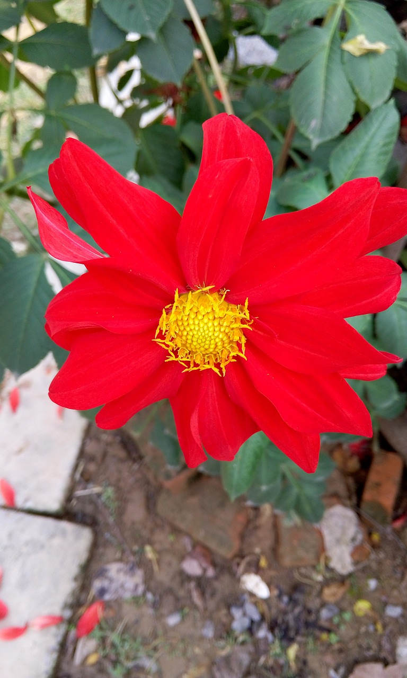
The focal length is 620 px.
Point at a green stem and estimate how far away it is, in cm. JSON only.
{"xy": [11, 113], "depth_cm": 31.4}
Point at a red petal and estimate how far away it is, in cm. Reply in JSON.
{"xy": [304, 246], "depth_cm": 20.4}
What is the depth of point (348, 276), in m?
0.21
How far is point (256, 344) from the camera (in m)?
0.23
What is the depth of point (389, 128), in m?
0.28
